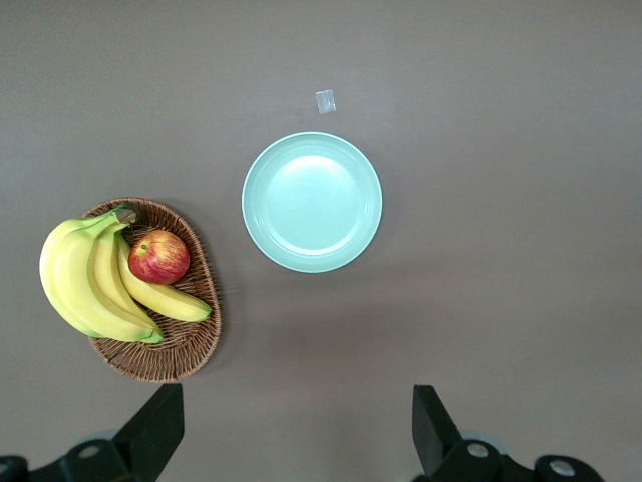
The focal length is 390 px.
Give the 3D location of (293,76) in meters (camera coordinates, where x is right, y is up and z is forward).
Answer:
(-0.043, 0.236, 0.544)

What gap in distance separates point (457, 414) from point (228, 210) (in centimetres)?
48.1

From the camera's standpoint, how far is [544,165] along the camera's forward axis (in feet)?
1.819

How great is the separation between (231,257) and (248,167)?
13.7cm

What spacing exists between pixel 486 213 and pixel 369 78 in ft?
0.838

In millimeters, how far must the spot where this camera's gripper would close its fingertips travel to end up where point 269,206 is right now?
425

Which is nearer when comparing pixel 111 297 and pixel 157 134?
pixel 111 297

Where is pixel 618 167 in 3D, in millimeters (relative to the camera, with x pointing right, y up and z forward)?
(422, 112, 553)

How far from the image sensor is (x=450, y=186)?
22.13 inches

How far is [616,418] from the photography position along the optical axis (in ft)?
2.010

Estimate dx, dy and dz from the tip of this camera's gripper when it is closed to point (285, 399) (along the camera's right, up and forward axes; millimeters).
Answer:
(-52, -184, 456)

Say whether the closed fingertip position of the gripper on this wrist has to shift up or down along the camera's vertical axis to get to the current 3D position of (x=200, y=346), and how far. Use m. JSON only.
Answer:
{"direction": "down", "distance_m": 0.093}

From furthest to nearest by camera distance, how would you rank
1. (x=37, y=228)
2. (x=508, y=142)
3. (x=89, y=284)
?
(x=37, y=228) > (x=508, y=142) > (x=89, y=284)

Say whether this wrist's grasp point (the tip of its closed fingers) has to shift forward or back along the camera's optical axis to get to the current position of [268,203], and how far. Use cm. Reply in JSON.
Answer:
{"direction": "forward", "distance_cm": 40.1}

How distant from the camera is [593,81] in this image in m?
0.536

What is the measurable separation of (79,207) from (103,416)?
0.342 m

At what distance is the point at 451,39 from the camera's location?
0.531 meters

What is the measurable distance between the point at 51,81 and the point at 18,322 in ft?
1.226

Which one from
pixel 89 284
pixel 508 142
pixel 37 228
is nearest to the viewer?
pixel 89 284

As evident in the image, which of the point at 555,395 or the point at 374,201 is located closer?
the point at 374,201

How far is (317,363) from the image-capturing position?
609 millimetres

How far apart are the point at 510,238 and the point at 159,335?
1.743ft

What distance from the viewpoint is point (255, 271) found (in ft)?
1.930

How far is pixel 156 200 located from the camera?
575mm

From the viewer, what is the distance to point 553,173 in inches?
21.89

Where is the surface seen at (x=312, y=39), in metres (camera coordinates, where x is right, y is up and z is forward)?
(-0.016, 0.285, 0.536)

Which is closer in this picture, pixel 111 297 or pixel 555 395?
pixel 111 297
